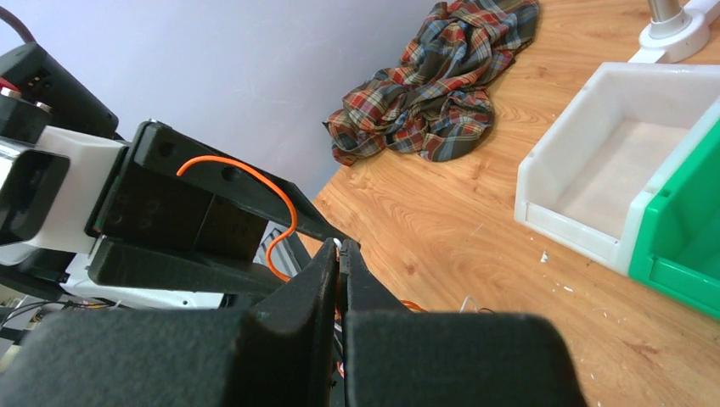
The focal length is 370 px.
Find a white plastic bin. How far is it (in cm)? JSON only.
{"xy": [628, 129], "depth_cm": 39.7}
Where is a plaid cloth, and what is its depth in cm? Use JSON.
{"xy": [419, 109], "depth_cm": 59.3}
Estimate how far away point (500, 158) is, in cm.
50.1
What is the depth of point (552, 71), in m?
0.53
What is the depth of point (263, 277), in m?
0.20
